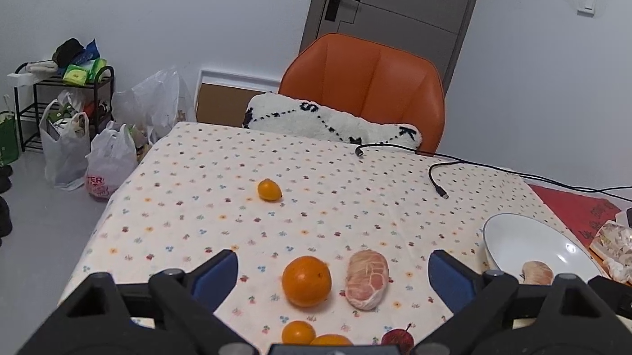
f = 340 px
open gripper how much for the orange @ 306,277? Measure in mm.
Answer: I'd put it at 40 millimetres.
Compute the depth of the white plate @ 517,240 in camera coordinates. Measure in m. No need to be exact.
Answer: It's roughly 0.41 metres from the lens.
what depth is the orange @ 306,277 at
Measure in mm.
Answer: 254 millimetres.
